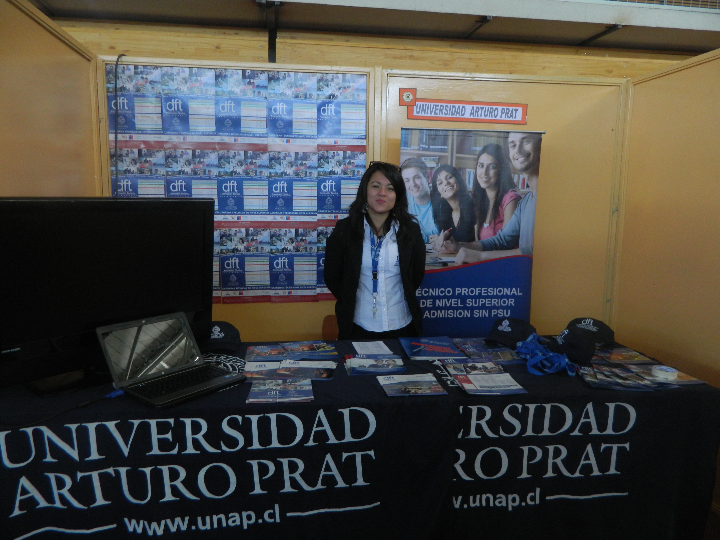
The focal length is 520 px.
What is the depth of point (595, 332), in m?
2.243
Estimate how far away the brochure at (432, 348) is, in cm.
218.3
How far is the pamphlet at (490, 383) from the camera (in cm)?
184.9
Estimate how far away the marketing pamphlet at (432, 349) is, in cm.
218.3
